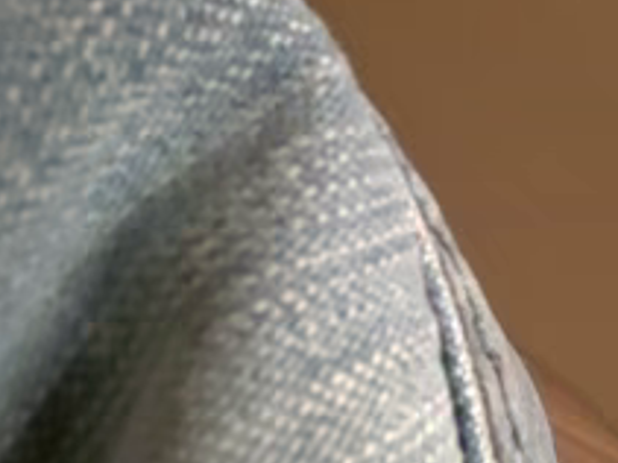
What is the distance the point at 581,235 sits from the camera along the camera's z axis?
1.635 feet

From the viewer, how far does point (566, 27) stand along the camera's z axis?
0.411 meters

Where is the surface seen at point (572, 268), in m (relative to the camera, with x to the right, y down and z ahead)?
(0.148, 0.021, 0.520)

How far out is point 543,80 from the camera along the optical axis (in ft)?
1.440

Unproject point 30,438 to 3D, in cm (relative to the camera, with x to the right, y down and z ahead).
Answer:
(-1.7, 1.3, 6.3)

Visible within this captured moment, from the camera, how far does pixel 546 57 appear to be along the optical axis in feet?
1.405

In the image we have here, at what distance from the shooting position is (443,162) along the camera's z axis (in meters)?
0.507

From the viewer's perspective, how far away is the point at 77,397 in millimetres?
64

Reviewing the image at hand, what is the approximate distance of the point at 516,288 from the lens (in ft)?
1.819

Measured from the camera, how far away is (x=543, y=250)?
51.9 cm

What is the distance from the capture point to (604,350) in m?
0.558
